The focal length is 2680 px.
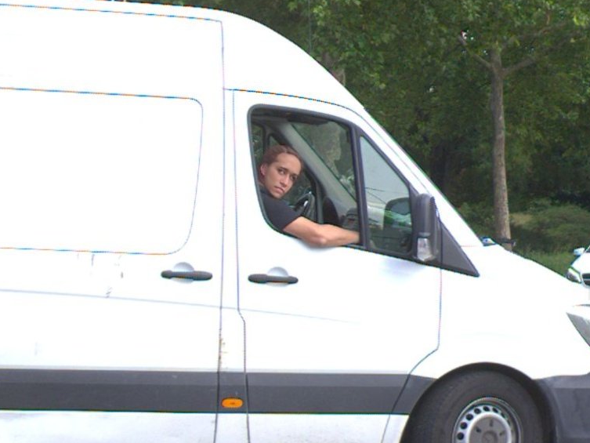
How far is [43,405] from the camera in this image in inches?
516

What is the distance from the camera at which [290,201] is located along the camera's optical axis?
14.9 m

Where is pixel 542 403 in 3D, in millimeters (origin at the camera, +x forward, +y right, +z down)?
(13747, 1271, 928)

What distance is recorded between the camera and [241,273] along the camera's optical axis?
13318 mm

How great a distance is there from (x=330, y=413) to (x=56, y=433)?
138 centimetres

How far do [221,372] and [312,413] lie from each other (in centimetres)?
51

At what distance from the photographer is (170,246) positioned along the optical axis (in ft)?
43.4

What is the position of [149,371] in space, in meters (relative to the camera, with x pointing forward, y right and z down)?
(13.22, -0.72, 0.73)

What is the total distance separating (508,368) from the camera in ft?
45.0

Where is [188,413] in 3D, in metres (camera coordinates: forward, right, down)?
(12.94, -0.51, 0.92)

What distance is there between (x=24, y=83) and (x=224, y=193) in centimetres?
113

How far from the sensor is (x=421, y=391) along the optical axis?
13578 mm

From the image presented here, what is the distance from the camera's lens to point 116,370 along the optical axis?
13180mm

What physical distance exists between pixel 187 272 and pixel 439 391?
144 centimetres

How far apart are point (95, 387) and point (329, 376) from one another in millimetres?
1192

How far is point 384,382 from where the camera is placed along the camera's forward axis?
13.5m

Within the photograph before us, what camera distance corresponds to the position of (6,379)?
42.7 feet
